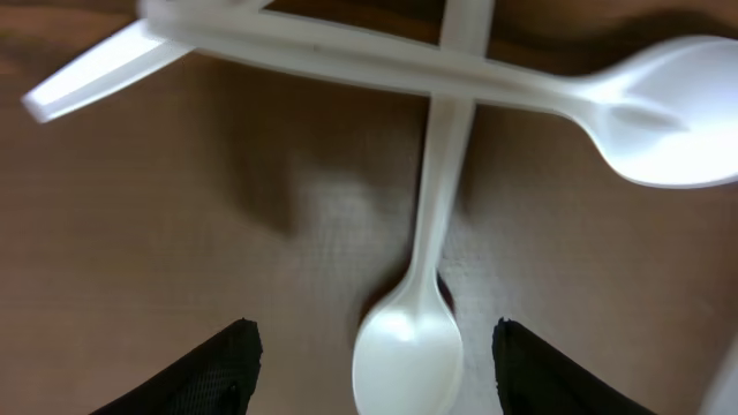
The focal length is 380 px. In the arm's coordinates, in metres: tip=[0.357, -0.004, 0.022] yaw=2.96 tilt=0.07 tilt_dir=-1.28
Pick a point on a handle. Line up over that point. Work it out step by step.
Handle: pixel (134, 53)
Going straight down, the gripper lands at: (372, 272)
Error right in the image ≈ -0.063 m
Error up in the image ≈ 0.067 m
Image right, in the arm's axes = (cos(yaw), sin(yaw)) = (cos(2.96), sin(2.96)) = (-0.984, 0.181)
Image up, in the arm's axes = (-sin(yaw), cos(yaw)) = (-0.181, -0.984)
Move = error right × image right + error up × image up = -0.063 × (-0.984, 0.181) + 0.067 × (-0.181, -0.984) = (0.050, -0.077) m
Goal = tip + move = (0.357, -0.004) + (0.050, -0.077) = (0.407, -0.081) m
Length of the move = √(0.050² + (-0.077)²) = 0.092 m
Lined up to begin with (within 0.02 m)? 0.092 ≥ 0.02, so no
